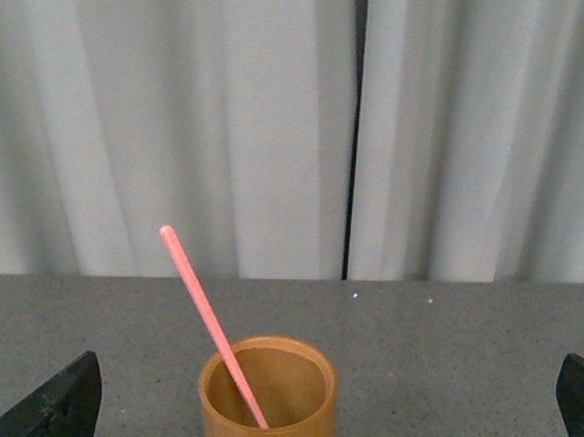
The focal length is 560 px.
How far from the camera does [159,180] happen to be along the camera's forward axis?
59.6cm

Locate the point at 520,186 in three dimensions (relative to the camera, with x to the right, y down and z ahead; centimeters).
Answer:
(24.3, -3.4, 60.0)

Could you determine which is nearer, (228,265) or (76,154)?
(76,154)

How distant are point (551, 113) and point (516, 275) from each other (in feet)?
0.663

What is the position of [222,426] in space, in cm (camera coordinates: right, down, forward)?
(-3.7, 11.2, 29.2)

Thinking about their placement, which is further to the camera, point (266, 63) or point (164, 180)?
point (164, 180)

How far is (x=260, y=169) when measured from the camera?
0.583m

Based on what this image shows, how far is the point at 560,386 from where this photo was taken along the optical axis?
0.100 m

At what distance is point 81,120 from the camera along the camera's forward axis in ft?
1.814

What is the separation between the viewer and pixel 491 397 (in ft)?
1.563

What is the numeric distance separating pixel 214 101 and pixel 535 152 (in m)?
0.343

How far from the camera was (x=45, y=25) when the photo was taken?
515mm

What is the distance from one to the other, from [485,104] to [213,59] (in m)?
0.272

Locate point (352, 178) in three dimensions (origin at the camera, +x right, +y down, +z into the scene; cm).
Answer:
(6.6, -4.4, 61.3)

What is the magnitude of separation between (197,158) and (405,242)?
0.827 ft

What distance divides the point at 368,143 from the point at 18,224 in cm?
40.9

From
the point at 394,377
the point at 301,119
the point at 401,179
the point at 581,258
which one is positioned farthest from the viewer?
the point at 581,258

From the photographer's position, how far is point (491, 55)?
1.737ft

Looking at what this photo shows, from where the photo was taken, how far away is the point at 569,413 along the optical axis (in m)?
0.097

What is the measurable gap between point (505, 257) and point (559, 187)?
97 millimetres

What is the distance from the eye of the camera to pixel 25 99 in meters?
0.590

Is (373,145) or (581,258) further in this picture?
(581,258)

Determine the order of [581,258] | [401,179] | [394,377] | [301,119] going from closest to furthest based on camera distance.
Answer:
1. [394,377]
2. [301,119]
3. [401,179]
4. [581,258]
